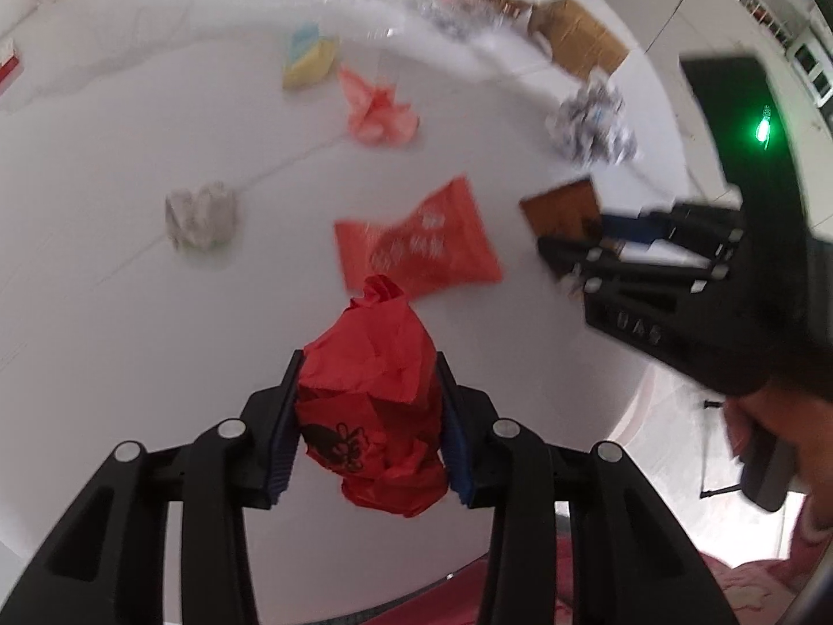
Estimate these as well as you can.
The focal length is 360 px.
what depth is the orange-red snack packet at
Around 155 mm
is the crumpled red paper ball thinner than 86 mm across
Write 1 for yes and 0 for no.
1
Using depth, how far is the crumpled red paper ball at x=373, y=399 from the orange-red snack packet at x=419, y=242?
Around 87 mm
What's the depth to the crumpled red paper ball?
Around 84 mm
